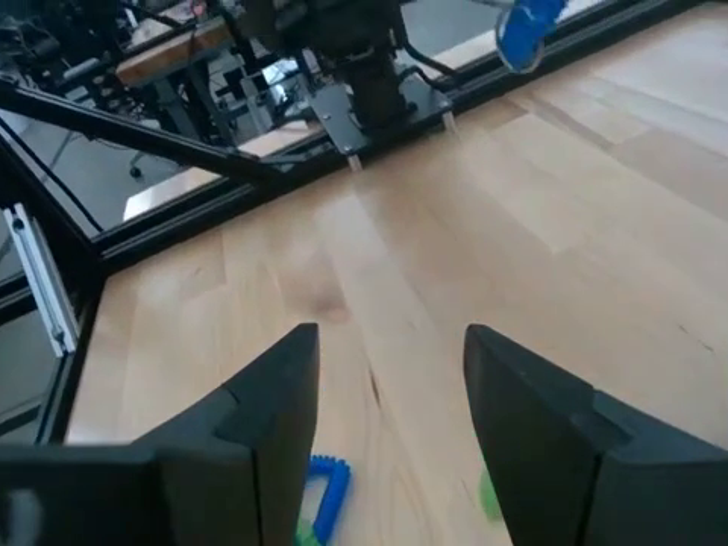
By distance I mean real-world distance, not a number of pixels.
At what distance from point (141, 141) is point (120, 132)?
0.019 metres

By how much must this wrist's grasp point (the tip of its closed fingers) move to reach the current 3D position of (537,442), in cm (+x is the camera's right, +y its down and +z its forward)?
(1.9, 0.7, -3.5)

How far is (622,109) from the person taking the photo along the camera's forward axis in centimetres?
42.3

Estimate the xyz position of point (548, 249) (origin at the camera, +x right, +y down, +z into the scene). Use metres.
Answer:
(0.123, -0.016, 0.332)

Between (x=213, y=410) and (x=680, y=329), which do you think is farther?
(x=680, y=329)

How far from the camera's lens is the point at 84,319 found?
461 millimetres

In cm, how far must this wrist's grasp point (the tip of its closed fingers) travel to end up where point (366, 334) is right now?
22.1

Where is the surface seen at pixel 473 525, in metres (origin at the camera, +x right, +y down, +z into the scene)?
(0.049, 0.113, 0.220)

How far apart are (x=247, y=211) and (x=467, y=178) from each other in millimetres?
231

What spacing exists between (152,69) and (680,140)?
5.327 feet

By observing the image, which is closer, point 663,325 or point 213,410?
point 213,410

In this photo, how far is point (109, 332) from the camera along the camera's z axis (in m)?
0.435

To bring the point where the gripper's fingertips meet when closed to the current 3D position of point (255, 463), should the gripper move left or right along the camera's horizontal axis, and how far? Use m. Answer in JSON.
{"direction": "left", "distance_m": 0.020}

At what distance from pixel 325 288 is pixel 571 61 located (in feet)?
1.206

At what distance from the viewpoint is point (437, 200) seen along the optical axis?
41.4 cm

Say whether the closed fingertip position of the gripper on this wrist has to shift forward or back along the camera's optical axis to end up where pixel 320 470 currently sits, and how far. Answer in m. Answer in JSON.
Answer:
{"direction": "forward", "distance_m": 0.151}

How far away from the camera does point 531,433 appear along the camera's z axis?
3.01 inches

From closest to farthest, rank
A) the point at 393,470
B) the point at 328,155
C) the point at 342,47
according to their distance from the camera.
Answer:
the point at 393,470
the point at 342,47
the point at 328,155

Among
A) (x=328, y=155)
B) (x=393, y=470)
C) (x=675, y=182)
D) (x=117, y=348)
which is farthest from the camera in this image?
(x=328, y=155)

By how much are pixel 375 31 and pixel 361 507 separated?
1.307 feet

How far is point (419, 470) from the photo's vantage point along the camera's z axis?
0.247 meters

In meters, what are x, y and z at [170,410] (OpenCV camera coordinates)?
(-0.135, 0.095, 0.336)

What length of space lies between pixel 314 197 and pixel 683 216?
0.308 meters

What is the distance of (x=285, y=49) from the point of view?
43.9 cm

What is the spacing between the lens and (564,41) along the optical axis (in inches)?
20.55

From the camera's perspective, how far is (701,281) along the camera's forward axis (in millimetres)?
275

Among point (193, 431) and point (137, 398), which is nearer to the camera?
point (193, 431)
